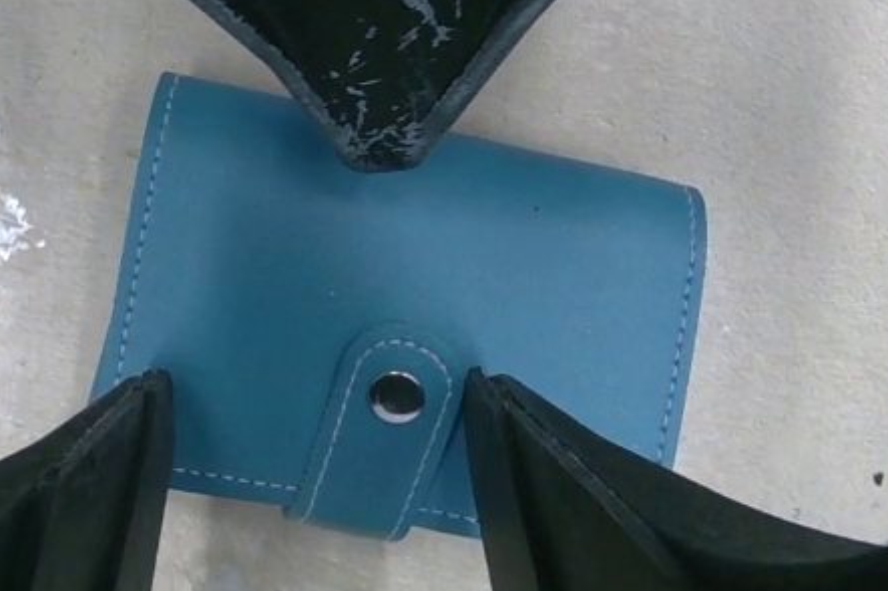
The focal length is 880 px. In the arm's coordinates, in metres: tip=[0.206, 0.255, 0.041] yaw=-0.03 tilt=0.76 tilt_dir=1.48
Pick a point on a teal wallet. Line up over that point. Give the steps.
Teal wallet: at (326, 284)
Where the gripper would land: (316, 403)
Error right in the picture: about 0.002 m
Error up in the picture: about 0.021 m
Picture right, in the arm's axes = (cos(yaw), sin(yaw)) = (cos(-0.03), sin(-0.03)) = (1.000, -0.030)
Picture up, in the arm's axes = (-sin(yaw), cos(yaw)) = (0.030, 1.000)
Move = error right * picture right + error up * picture up = 0.002 * (1.000, -0.030) + 0.021 * (0.030, 1.000) = (0.003, 0.021) m
Target = tip + move = (0.206, 0.255) + (0.003, 0.021) = (0.209, 0.276) m
Distance to move = sqrt(0.003^2 + 0.021^2) = 0.021 m
Lined up to begin with (within 0.02 m)? 0.021 >= 0.02, so no
